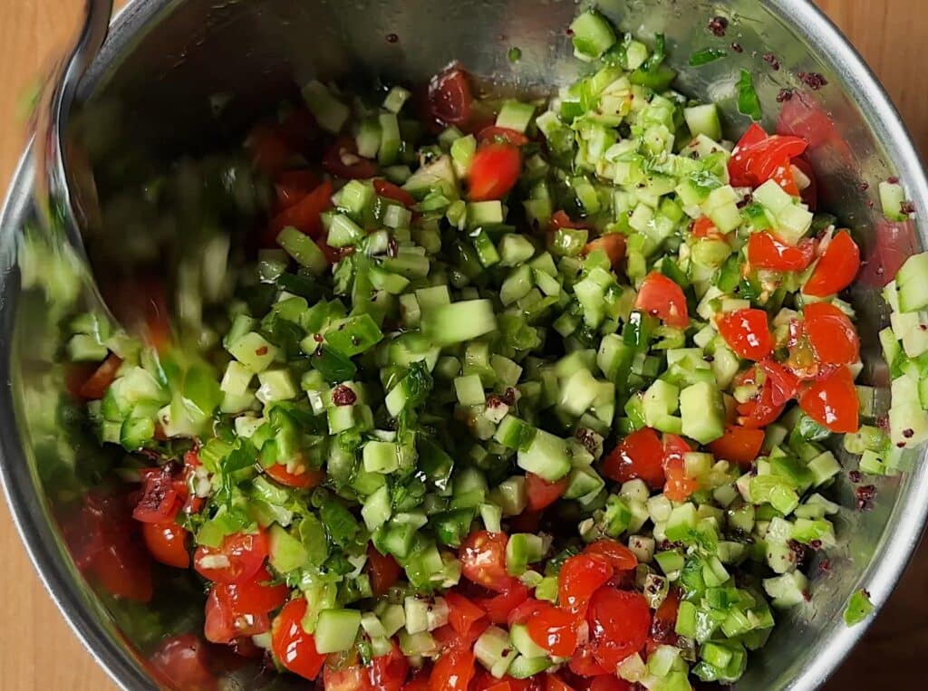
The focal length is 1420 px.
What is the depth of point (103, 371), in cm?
39.3
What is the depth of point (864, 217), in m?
0.391
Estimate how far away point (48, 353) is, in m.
0.381
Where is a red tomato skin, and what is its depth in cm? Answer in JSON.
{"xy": [295, 642], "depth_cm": 38.6}
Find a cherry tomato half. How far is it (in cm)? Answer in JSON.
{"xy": [232, 558], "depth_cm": 38.6}
